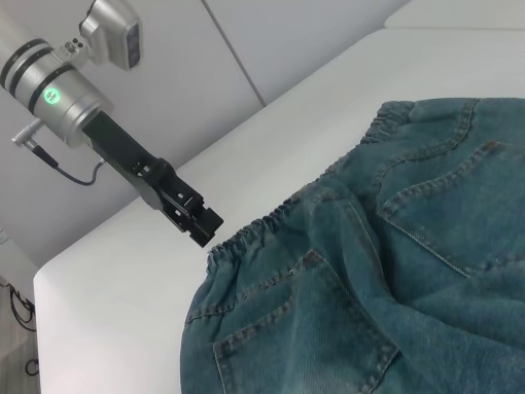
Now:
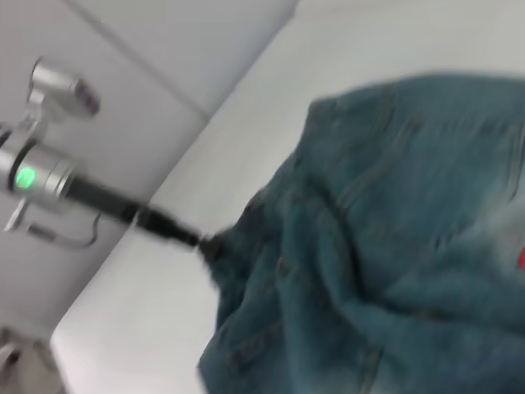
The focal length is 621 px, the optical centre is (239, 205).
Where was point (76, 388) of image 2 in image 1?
[45, 325]
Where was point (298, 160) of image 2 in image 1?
[351, 157]
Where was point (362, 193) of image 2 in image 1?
[415, 201]
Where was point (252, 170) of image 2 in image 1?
[294, 162]
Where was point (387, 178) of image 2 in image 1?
[447, 193]
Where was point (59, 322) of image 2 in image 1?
[46, 263]
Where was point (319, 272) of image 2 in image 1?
[346, 266]
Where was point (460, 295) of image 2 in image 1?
[508, 320]
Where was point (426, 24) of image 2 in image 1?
[522, 65]
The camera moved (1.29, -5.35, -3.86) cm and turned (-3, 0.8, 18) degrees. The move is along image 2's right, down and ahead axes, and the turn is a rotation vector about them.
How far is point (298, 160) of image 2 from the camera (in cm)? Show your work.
Same point in image 1: (351, 157)
Lens distortion: small
Corrected for the turn = (351, 157) rotated by (3, -0.8, -18) degrees = (317, 94)
Disparity in y = 94 − 160 = -66 px
Pixels from centre = 94 − 205 = -111 px
Depth = (focal length × move down − pixels from centre × move ahead) ÷ disparity = (621 × (-5.35) − (-111) × (-3.86)) ÷ (-66) = (-3322.35 − 428.46) ÷ (-66) = -3750.81 ÷ (-66) = 56.8 cm
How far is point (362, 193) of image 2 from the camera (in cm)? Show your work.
Same point in image 1: (415, 201)
Lens distortion: small
Corrected for the turn = (415, 201) rotated by (3, -0.8, -18) degrees = (392, 116)
Disparity in y = 116 − 193 = -77 px
Pixels from centre = 116 − 205 = -89 px
Depth = (focal length × move down − pixels from centre × move ahead) ÷ disparity = (621 × (-5.35) − (-89) × (-3.86)) ÷ (-77) = (-3322.35 − 343.54) ÷ (-77) = -3665.89 ÷ (-77) = 47.6 cm
